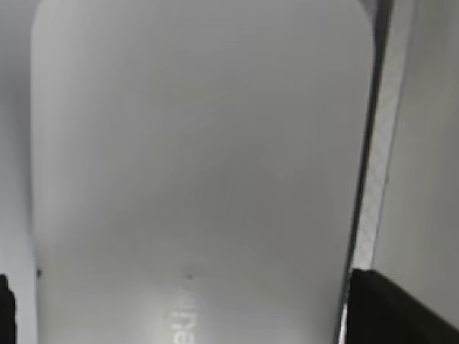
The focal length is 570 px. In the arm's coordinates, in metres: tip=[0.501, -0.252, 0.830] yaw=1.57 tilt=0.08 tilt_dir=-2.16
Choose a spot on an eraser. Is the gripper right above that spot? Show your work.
Eraser: at (197, 203)
Spot straight below the gripper: (177, 313)
Error right in the picture: about 0.004 m
Error up in the picture: about 0.025 m
Picture right, in the arm's axes = (cos(yaw), sin(yaw)) = (cos(1.57), sin(1.57)) = (0.001, 1.000)
Picture up, in the arm's axes = (-sin(yaw), cos(yaw)) = (-1.000, 0.001)
Move = error right * picture right + error up * picture up = 0.004 * (0.001, 1.000) + 0.025 * (-1.000, 0.001) = (-0.025, 0.004) m
Goal = tip + move = (0.501, -0.252) + (-0.025, 0.004) = (0.476, -0.248) m
Distance to move = sqrt((-0.025)^2 + 0.004^2) = 0.025 m
Lined up (within 0.02 m)? 0.025 >= 0.02, so no
